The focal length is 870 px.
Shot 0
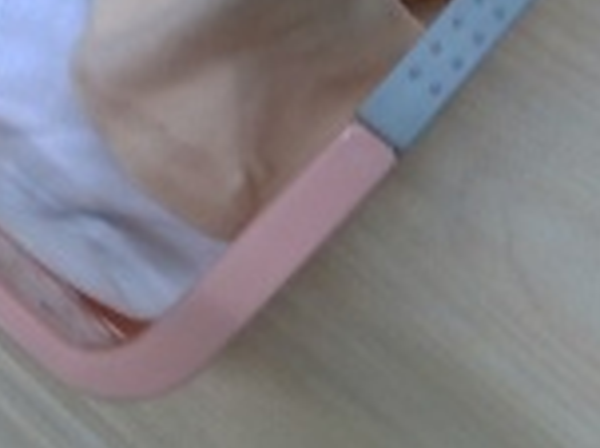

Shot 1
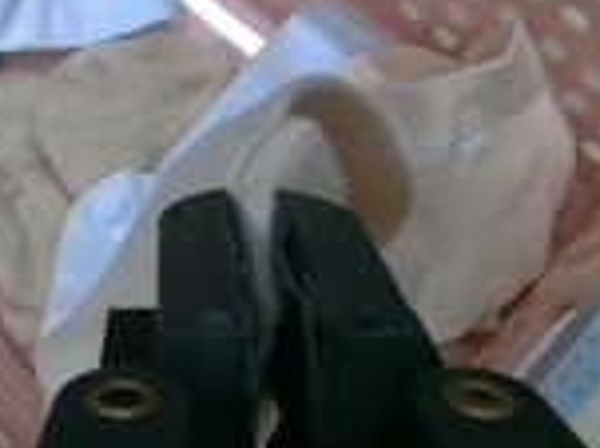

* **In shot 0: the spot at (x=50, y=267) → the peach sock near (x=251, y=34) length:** 3.0 in
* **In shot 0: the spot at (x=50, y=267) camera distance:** 7.9 in
